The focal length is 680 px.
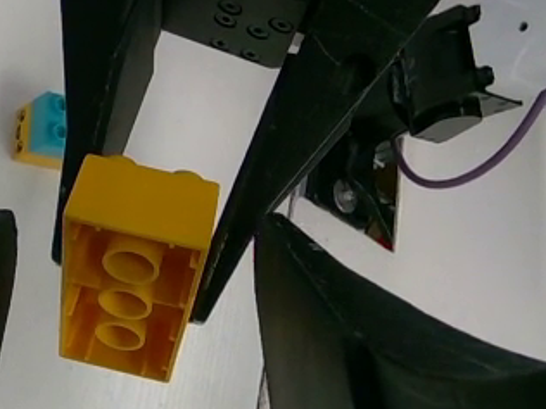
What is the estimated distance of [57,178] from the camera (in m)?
0.389

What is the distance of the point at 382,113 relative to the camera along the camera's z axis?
0.558 m

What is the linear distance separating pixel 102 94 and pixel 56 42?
11.00 inches

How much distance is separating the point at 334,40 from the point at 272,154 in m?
0.030

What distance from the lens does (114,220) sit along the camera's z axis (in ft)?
0.452

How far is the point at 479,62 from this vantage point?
485mm

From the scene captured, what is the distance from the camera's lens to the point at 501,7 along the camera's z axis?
0.481 meters

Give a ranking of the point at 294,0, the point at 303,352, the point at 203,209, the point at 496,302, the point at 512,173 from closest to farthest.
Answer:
the point at 303,352, the point at 203,209, the point at 294,0, the point at 496,302, the point at 512,173

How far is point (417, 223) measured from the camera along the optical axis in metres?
0.655

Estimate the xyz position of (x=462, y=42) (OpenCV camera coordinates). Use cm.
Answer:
(13.1, -11.4, 49.2)

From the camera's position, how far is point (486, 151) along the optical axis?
78.1cm

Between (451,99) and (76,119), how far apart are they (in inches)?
15.20

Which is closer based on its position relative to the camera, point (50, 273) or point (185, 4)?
point (185, 4)

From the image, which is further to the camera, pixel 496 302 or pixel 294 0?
pixel 496 302

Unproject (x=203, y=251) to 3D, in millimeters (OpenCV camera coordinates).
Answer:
(-15, 9, 140)

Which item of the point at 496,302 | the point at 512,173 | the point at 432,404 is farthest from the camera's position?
the point at 512,173

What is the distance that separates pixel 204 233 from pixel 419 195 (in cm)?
54.7

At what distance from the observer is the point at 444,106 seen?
505mm

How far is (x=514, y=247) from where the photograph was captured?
0.782 metres

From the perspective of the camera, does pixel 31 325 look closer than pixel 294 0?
No

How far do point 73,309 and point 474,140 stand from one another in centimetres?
66.0

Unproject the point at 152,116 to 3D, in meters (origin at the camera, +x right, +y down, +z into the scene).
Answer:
(-0.081, -0.060, 0.451)

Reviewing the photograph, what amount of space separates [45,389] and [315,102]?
11.01 inches
